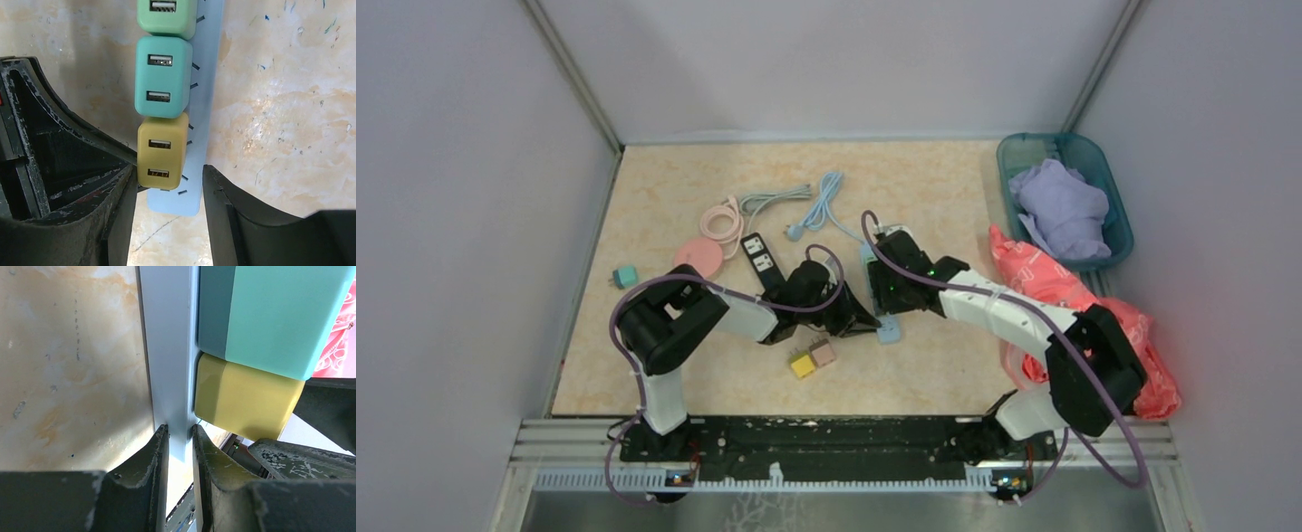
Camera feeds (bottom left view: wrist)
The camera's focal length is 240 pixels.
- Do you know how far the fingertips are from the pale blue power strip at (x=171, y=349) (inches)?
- About 2.3 inches.
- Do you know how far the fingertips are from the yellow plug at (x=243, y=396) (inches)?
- About 2.2 inches.
